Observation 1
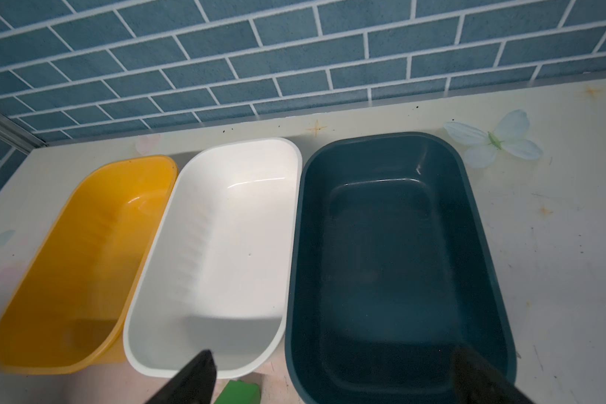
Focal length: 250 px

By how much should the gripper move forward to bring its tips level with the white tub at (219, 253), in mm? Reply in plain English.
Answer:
209 mm along the approach axis.
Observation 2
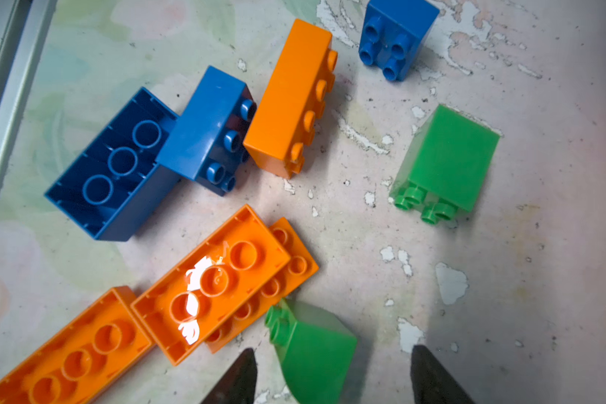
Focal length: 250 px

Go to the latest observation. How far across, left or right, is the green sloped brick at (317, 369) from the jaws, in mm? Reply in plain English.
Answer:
It comes to 4 mm left.
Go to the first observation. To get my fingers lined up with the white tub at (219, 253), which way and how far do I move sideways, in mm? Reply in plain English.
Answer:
140 mm left.
